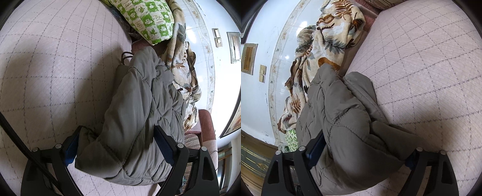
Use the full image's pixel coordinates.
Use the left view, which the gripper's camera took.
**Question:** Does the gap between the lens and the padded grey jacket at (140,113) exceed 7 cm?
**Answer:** Yep

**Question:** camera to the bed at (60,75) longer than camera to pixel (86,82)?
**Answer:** Nope

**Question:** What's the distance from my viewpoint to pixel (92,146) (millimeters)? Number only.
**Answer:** 75

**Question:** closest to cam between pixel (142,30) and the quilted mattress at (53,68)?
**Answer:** quilted mattress at (53,68)

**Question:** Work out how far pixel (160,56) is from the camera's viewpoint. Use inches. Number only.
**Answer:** 14.2

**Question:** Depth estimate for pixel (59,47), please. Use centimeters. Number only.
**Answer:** 10.0

